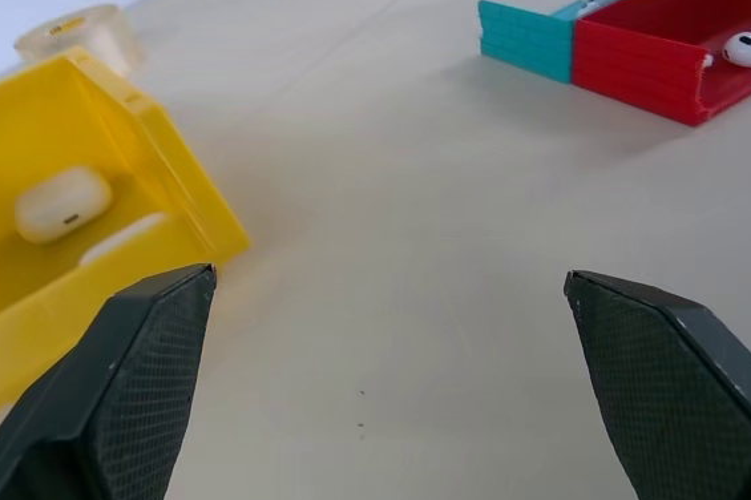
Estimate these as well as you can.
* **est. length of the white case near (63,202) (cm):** 5
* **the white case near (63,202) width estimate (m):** 0.03
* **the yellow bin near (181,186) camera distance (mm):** 228
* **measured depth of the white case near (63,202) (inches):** 11
